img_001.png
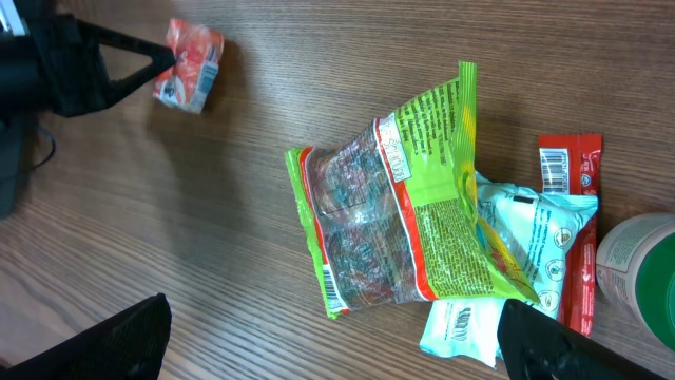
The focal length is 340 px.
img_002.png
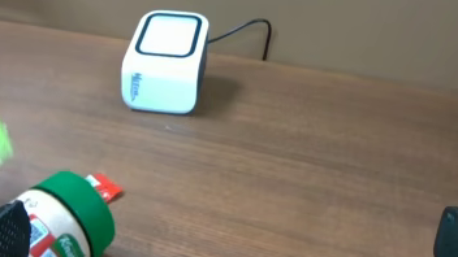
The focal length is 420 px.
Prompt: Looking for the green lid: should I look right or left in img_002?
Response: left

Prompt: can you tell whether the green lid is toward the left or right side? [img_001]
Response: right

